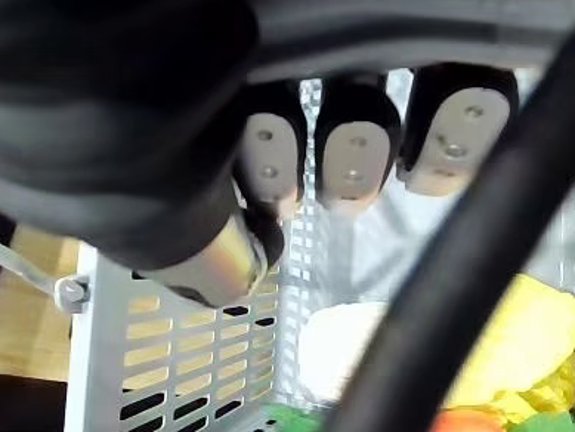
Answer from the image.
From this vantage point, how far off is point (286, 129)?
3.5 in
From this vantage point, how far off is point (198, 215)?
3.0 in
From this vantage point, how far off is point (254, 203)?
4.4 in
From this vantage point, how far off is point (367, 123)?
3.5 in
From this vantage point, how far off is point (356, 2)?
2.5 in
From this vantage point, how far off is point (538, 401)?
9.9 in
